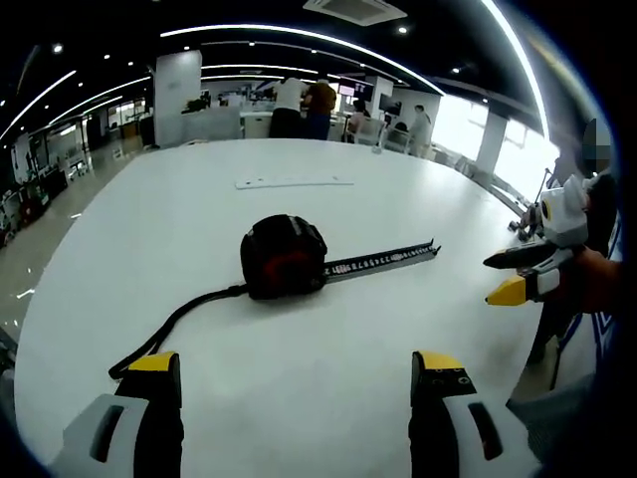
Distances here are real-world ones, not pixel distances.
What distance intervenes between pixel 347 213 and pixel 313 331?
0.261 m

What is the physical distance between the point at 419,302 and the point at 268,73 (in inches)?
270.56

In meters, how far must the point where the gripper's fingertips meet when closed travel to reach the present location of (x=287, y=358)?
0.078

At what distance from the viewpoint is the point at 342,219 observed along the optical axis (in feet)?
1.248

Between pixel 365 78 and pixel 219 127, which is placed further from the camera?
pixel 365 78

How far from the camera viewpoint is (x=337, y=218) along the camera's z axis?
15.00 inches

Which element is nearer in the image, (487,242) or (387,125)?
(487,242)

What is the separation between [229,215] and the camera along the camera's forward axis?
346mm

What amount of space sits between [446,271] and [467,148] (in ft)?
19.425

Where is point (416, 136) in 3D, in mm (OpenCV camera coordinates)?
(2171, -2266, 3267)

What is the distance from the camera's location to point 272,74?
4.473m

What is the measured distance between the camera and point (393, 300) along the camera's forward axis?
0.248 m

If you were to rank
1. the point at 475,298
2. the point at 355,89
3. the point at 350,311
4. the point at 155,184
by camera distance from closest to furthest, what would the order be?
the point at 350,311 → the point at 475,298 → the point at 155,184 → the point at 355,89

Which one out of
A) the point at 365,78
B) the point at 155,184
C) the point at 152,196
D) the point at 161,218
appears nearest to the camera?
the point at 161,218

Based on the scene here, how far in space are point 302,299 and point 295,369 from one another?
0.275 feet

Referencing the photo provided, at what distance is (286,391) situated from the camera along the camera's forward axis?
154mm

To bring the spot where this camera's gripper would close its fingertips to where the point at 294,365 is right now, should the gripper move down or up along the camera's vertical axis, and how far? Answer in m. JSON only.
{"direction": "down", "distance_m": 0.046}

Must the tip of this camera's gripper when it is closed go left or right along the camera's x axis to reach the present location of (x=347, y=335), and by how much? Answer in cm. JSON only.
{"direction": "right", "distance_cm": 4.0}

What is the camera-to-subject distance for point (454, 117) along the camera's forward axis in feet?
12.487

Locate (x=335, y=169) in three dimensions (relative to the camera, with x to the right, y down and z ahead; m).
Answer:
(0.093, -0.255, 0.612)

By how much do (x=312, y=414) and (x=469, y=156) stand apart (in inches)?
242.20

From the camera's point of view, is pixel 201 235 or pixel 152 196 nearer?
pixel 201 235

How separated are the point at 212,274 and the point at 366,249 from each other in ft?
0.744

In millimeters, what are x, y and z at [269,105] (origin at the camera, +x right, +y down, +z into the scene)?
(-753, -3033, 3528)

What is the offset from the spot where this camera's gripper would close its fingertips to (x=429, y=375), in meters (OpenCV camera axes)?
(0.052, -0.003, -0.045)

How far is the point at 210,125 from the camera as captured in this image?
2.785 ft

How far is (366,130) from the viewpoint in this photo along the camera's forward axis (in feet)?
9.988
